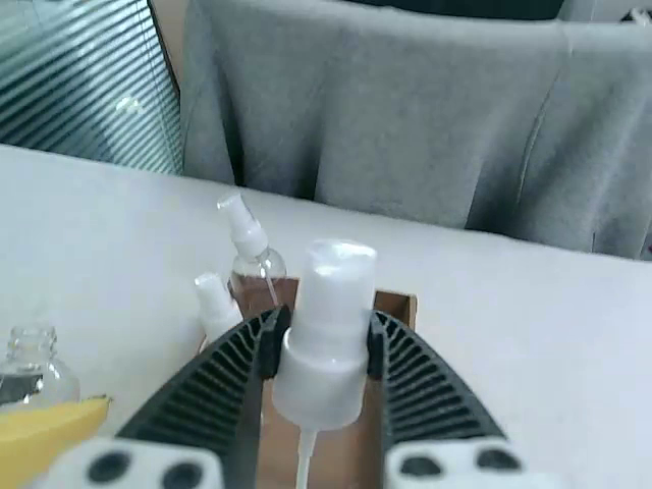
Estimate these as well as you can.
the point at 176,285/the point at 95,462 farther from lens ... The point at 176,285.
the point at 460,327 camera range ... 44 cm.
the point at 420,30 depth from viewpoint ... 44 cm.
